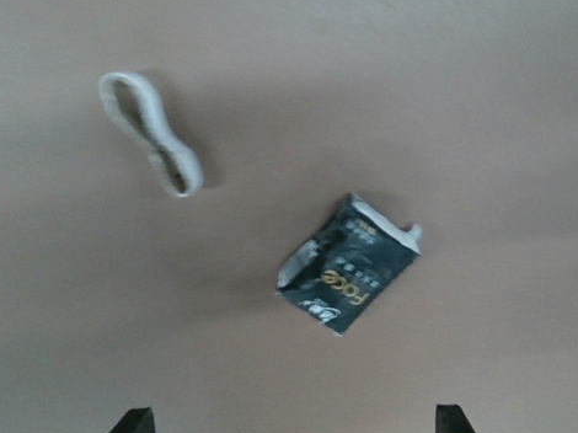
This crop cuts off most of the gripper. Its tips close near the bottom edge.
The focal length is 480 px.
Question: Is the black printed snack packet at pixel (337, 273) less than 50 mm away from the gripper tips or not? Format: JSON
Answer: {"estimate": false}

